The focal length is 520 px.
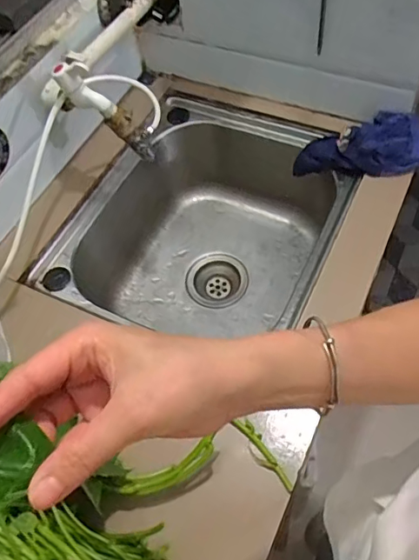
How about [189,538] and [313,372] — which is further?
[189,538]

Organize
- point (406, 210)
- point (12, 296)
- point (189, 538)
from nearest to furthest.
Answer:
point (12, 296) < point (189, 538) < point (406, 210)

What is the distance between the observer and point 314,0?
0.67 metres

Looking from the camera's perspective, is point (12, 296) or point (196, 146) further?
point (196, 146)

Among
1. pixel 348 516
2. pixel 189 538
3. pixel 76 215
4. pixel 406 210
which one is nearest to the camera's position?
pixel 348 516

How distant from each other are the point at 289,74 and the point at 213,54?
13.4cm

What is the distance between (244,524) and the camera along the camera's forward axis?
0.88m

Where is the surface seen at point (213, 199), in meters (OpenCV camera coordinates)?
(0.007, -0.153, 0.974)

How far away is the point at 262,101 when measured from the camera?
0.85 meters

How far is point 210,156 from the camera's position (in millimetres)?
914

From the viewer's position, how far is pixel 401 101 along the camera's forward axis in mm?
764

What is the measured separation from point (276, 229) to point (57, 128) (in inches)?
16.32

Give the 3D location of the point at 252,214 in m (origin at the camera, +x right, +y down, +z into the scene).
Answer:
(0.081, -0.123, 0.964)

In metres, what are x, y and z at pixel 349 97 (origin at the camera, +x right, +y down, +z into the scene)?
(0.218, -0.284, 0.793)

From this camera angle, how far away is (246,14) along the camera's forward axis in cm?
74.8

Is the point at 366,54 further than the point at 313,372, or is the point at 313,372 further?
the point at 366,54

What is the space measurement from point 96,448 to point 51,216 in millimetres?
585

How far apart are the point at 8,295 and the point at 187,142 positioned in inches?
15.95

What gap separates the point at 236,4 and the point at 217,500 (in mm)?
793

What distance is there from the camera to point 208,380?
0.27 m

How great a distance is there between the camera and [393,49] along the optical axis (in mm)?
698

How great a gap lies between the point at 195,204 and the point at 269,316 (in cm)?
27.1

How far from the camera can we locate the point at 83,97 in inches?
25.23
